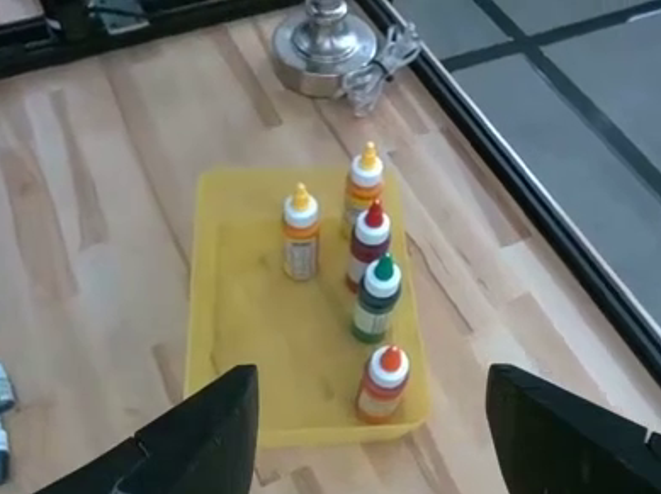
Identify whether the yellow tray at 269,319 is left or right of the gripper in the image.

left

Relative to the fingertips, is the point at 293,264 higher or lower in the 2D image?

higher

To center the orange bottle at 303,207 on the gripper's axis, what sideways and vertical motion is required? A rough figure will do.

left 3 centimetres and down 3 centimetres

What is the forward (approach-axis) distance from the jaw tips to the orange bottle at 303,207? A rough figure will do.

approx. 35 centimetres

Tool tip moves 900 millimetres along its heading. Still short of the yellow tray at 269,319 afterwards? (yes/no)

no

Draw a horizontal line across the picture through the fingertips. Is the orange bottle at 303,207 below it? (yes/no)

no

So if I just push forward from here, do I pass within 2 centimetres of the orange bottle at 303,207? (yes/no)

no

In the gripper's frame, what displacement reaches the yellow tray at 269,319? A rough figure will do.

left 7 centimetres, down 14 centimetres and forward 38 centimetres

